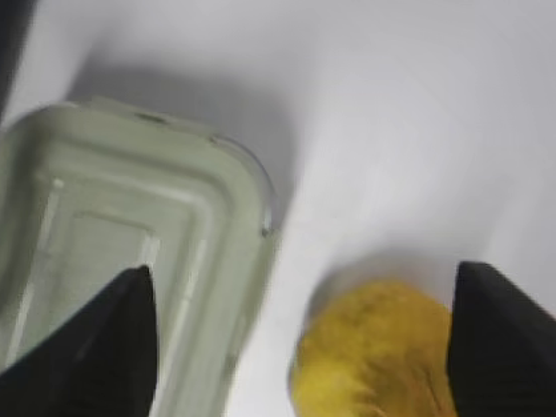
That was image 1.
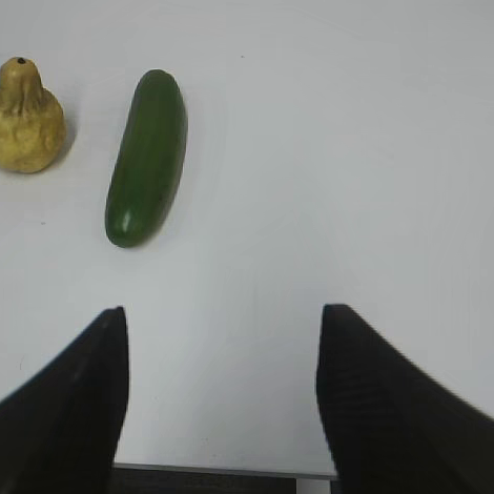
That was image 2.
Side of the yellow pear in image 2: left.
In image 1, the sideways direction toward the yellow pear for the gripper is right.
